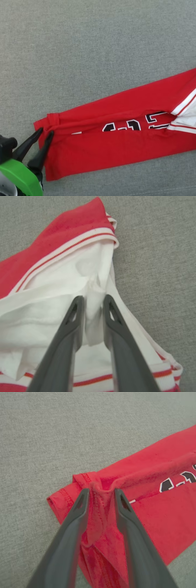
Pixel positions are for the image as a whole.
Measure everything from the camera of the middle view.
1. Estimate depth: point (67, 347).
That's 0.07 metres.
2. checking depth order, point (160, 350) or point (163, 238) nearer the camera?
That would be point (160, 350).
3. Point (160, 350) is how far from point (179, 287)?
The distance is about 0.05 metres.
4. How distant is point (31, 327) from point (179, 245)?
It comes to 0.14 metres.
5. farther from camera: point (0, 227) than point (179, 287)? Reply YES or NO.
YES
